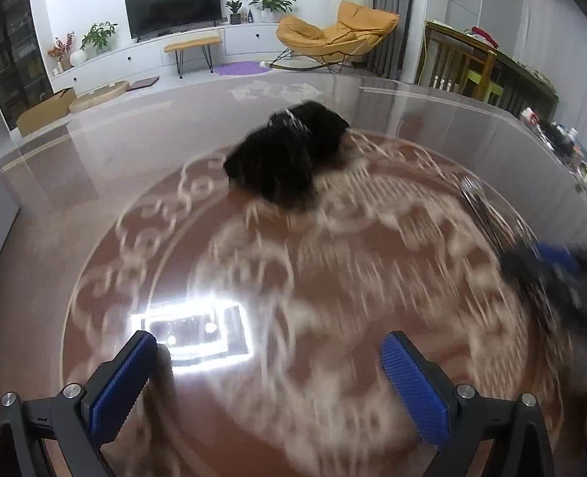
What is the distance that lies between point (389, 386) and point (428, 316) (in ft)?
0.148

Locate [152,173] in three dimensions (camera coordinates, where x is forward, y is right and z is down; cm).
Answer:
(18.7, -11.1, -5.4)

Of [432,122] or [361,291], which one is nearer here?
[361,291]

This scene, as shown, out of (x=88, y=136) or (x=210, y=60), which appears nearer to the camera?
(x=88, y=136)

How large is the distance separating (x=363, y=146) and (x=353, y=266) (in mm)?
130

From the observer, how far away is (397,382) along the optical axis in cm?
9.3

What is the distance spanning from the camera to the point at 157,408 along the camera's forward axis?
88 millimetres

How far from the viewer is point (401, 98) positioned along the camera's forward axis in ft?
1.083

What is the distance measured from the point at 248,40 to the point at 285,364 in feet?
8.878

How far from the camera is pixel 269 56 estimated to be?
2.139 m

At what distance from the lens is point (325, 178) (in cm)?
19.0

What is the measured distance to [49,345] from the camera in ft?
0.308

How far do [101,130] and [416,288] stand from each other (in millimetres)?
362

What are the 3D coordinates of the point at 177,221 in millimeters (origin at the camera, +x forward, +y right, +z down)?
(156, -72, -11)

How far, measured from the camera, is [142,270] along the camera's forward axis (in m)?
0.132

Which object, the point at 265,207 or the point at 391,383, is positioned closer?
the point at 391,383

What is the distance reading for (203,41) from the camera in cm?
173.9
